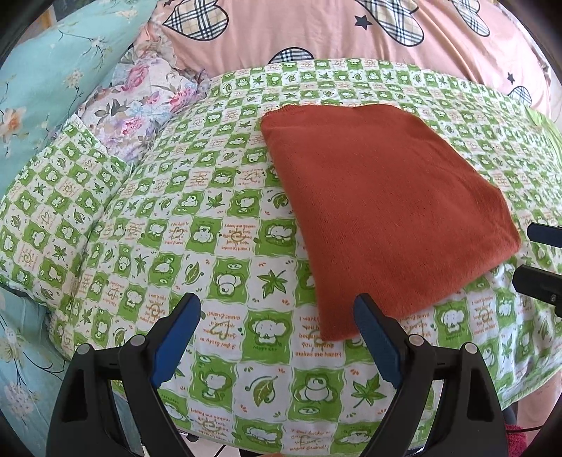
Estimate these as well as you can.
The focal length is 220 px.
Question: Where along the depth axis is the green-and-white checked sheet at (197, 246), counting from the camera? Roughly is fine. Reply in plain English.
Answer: It's about 22 cm away.

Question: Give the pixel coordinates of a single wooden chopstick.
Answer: I don't see the single wooden chopstick anywhere in the frame.

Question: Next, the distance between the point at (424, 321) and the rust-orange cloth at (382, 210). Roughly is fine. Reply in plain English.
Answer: My estimate is 10 cm.

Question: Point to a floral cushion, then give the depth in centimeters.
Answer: (140, 105), 38 cm

